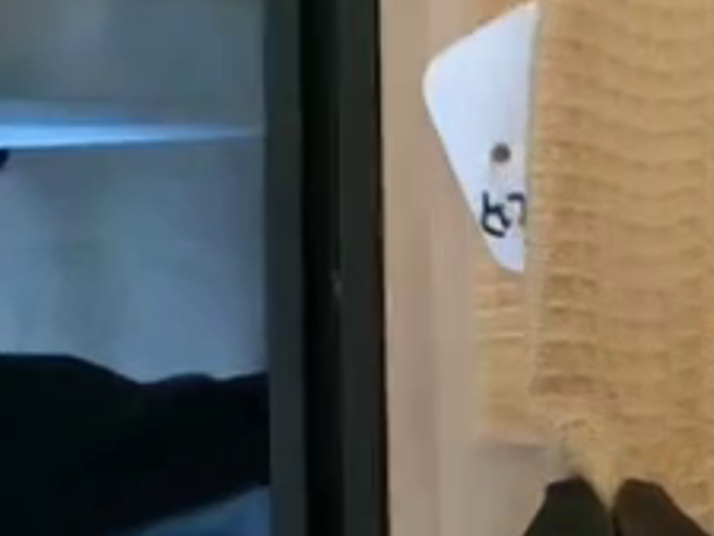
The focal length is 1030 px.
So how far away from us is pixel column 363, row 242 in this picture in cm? 16.2 cm
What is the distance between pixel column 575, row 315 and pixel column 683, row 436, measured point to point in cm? 2.1 cm
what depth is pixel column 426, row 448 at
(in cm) 15.6 cm
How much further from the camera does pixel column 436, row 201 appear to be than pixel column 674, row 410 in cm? 2.8 cm
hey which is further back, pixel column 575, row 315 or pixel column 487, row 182 Pixel column 487, row 182
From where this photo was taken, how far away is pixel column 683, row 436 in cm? 12.9 cm
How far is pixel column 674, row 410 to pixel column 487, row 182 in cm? 4.3 cm
